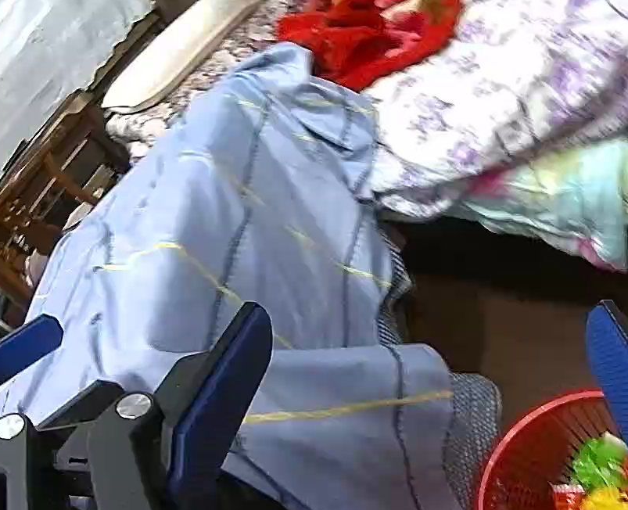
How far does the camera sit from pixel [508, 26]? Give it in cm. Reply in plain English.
Relative to the camera, pixel [508, 26] sits at a depth of 59.2 centimetres.
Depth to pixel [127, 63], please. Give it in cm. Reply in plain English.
The distance from the camera to pixel [127, 63] is 316.1 centimetres.
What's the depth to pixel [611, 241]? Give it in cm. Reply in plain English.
In this image, the depth of pixel [611, 241] is roughly 38.8 centimetres.
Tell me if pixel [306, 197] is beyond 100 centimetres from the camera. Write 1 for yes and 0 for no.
0
